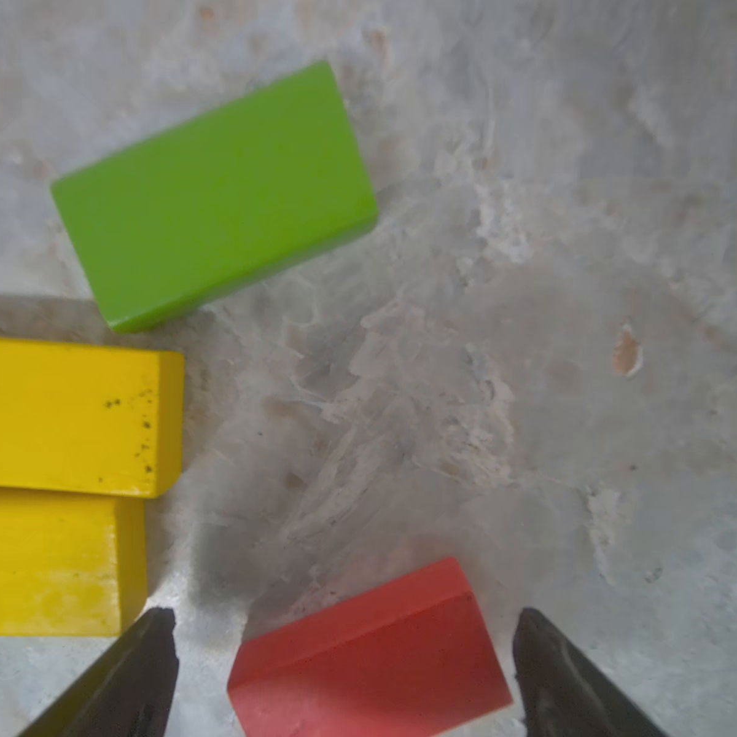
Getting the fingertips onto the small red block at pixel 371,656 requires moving 7 millimeters right, 5 millimeters down and 4 millimeters back.
